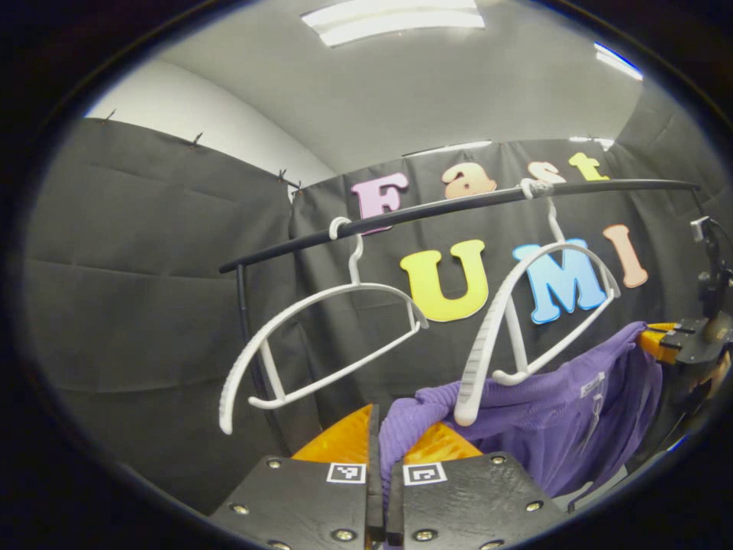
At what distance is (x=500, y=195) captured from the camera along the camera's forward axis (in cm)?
24.2

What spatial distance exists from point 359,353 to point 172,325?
0.74m

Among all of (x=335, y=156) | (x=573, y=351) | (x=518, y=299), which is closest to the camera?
(x=573, y=351)

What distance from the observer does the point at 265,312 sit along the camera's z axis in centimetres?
100.0

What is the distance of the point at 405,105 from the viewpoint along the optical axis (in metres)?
1.74

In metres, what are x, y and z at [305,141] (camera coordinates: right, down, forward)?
(-0.654, -1.580, 2.154)

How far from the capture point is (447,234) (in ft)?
3.14

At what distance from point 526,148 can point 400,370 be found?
1.28m

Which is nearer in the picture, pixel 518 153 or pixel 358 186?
pixel 518 153

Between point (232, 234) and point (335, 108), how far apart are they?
173.2 cm

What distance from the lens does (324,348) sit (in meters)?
1.02

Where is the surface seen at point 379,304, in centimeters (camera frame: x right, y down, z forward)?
(5.0, 13.5, 97.6)

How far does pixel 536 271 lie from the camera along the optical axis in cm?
69.7

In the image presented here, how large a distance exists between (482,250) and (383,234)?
43.9cm

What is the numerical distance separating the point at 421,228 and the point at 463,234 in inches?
7.42

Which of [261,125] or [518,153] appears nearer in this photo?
[518,153]

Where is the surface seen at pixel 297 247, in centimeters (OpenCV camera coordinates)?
(-10.2, -4.7, 34.9)

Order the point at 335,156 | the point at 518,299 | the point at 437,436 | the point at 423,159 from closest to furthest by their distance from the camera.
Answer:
1. the point at 437,436
2. the point at 518,299
3. the point at 423,159
4. the point at 335,156

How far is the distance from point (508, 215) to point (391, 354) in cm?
78.3

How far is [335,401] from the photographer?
900mm

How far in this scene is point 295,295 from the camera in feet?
3.83

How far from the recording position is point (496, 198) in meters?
0.24

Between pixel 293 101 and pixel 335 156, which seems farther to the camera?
pixel 335 156
